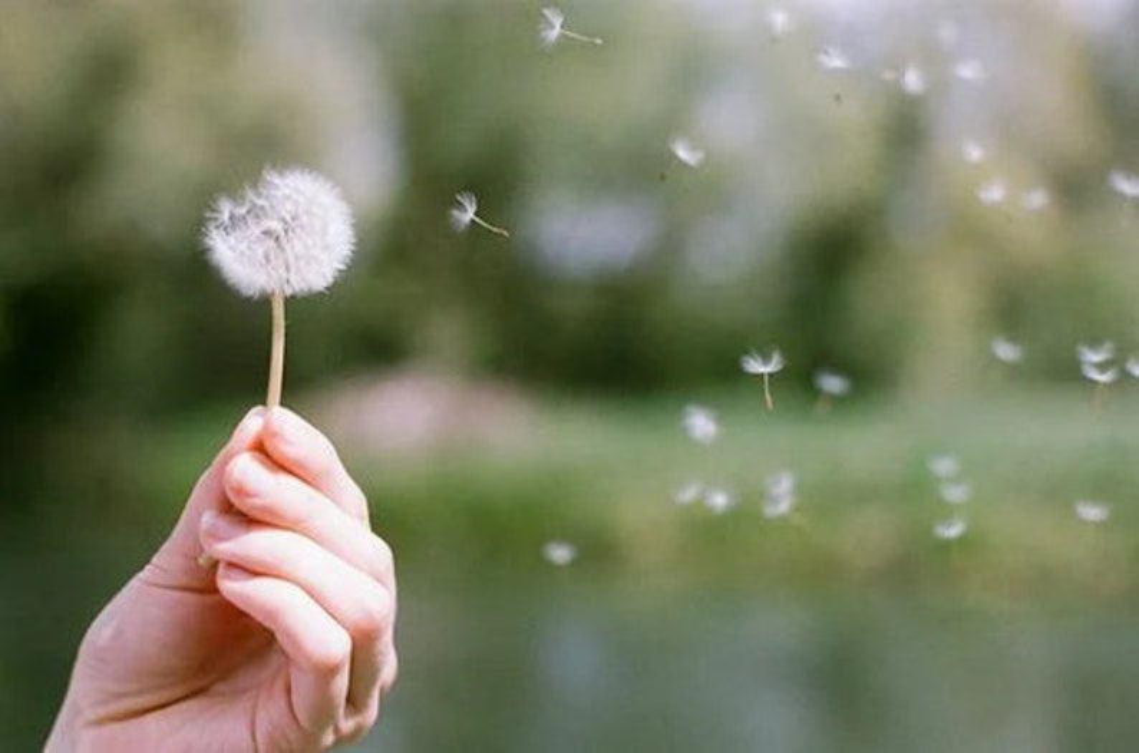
**Question:** How far is the dandelion stem near x=276, y=353 from me, looking through this camera?
(A) 361 millimeters
(B) 993 millimeters
(C) 708 millimeters
(D) 505 millimeters
**Answer:** (C)

**Question:** How much jaw opening does the dandelion stem near x=276, y=353 require in mm?
**Answer:** 4 millimeters

